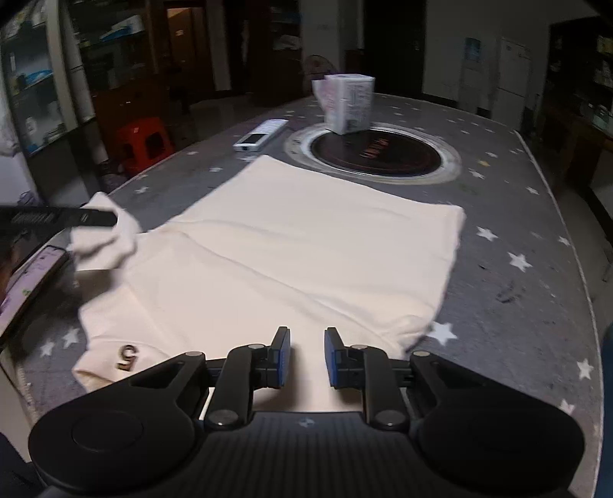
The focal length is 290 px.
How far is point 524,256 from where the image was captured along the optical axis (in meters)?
0.249

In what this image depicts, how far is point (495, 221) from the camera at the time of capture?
0.974 feet

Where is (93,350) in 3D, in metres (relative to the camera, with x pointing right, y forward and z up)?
(-0.157, 0.160, -0.063)

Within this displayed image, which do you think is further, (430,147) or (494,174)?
(430,147)

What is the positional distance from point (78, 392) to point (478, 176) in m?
0.578

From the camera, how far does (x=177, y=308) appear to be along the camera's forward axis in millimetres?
205

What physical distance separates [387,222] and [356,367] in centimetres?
21.1

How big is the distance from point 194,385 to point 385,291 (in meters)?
0.172

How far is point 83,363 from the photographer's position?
14.2cm

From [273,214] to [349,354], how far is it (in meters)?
0.219

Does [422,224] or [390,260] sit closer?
[390,260]

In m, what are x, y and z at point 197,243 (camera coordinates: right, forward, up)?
(-0.104, 0.260, 0.021)

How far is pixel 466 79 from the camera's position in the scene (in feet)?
10.458

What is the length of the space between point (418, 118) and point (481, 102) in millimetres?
4173

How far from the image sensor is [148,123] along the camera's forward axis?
1.609 metres

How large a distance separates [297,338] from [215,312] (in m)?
0.065

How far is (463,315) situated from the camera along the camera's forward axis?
203 millimetres

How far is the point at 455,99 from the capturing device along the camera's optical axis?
353.1 cm

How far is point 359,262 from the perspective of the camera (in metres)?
0.242

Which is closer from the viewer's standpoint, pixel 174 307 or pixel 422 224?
pixel 174 307

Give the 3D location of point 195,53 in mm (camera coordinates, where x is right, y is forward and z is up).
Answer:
(-1800, 3412, 3437)

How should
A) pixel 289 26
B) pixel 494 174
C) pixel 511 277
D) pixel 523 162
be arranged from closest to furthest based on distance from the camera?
pixel 511 277
pixel 494 174
pixel 523 162
pixel 289 26

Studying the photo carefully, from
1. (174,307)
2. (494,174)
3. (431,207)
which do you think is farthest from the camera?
(494,174)
